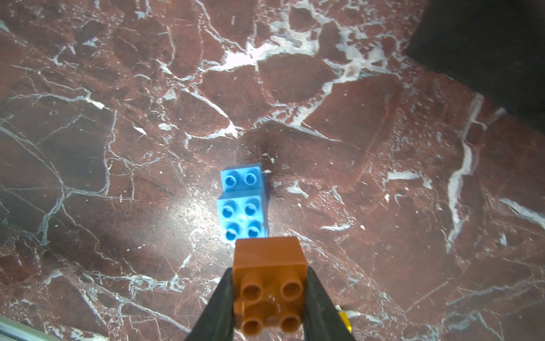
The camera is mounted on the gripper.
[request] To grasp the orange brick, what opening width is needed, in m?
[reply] 0.030
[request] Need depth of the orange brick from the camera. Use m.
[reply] 0.078
